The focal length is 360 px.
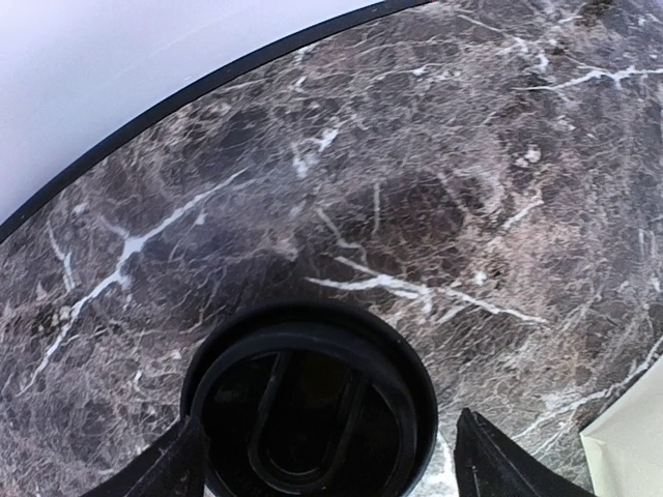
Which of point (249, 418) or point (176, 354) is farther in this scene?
point (176, 354)

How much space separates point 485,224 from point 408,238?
57mm

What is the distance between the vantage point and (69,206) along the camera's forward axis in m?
0.24

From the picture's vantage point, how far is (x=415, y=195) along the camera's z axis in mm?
232

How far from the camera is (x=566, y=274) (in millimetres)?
218

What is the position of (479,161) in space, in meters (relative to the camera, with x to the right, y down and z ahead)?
(0.113, -0.064, 0.235)

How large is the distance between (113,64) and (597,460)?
1.584 feet

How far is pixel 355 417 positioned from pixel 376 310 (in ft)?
0.41

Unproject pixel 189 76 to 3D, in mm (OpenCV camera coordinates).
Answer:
(-112, -146, 260)

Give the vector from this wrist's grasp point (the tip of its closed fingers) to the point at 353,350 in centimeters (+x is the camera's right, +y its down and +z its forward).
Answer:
(0.6, -2.6, 0.4)

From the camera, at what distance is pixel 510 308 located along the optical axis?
8.51 inches

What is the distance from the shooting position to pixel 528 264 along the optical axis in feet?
0.72

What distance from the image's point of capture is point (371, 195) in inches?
9.19

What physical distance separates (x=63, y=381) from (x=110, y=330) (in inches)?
2.74

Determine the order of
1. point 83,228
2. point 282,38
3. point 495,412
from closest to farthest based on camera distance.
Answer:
point 495,412
point 83,228
point 282,38

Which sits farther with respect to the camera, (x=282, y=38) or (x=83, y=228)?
(x=282, y=38)

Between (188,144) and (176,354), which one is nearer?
(176,354)

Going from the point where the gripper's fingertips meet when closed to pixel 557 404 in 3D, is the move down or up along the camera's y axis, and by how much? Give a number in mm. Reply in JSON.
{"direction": "down", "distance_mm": 58}

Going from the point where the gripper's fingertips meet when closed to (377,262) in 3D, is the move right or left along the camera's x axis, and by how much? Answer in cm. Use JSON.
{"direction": "right", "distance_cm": 3.3}

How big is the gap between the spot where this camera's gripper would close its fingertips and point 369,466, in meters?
0.02

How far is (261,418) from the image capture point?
102 mm

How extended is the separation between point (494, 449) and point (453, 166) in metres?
0.20

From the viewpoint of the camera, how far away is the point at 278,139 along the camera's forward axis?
24.3cm

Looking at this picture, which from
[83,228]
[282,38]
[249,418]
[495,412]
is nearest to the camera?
[249,418]

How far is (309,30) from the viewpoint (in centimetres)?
26.6

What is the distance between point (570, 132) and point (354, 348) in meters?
0.27

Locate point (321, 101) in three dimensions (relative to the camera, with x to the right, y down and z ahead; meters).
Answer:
(-0.001, -0.109, 0.247)
